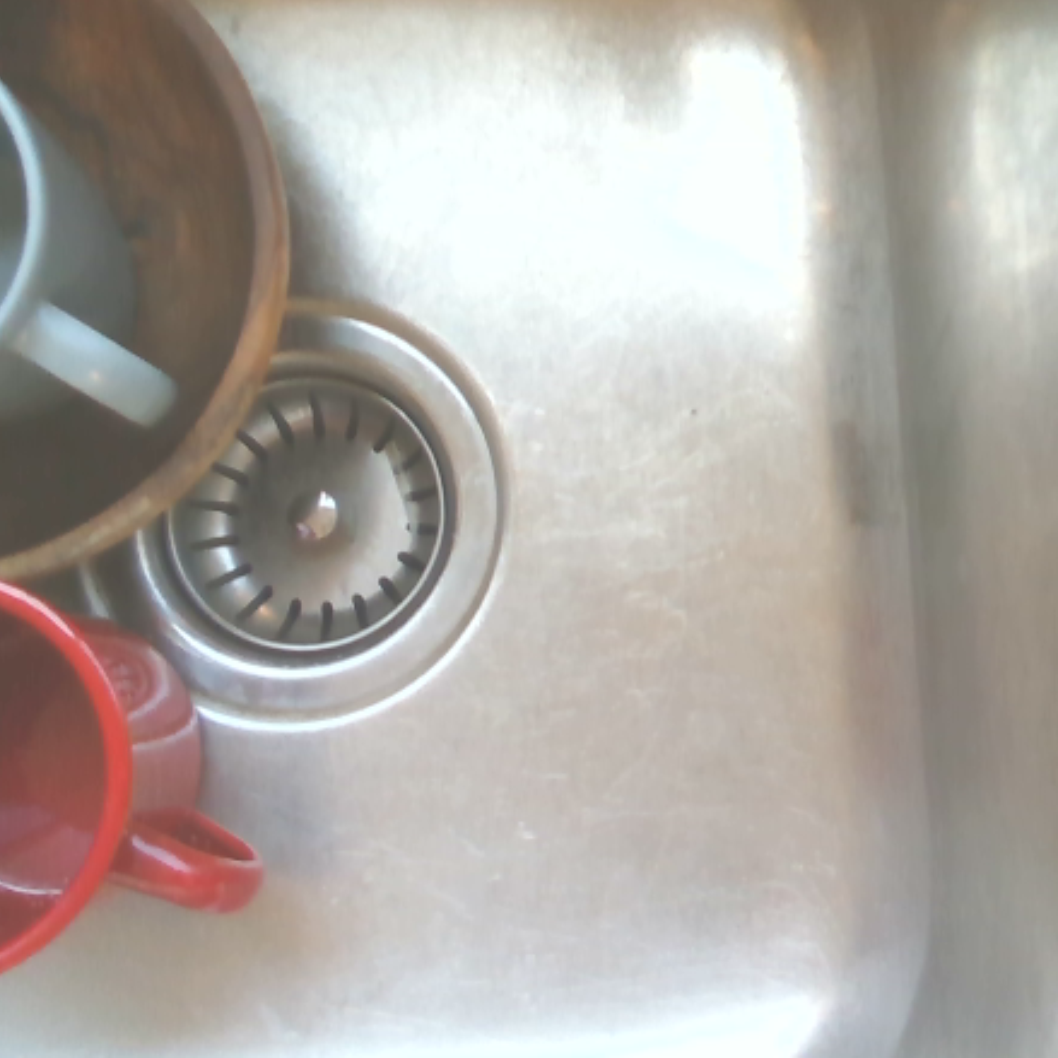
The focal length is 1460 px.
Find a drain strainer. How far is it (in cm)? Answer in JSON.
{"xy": [307, 541], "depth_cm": 40.3}
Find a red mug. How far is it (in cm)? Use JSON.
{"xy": [44, 731], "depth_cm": 37.2}
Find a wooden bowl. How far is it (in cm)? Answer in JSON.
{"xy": [92, 39], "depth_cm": 37.4}
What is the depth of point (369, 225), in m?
0.41
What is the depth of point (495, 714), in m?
0.39
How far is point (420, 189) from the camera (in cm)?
40.7
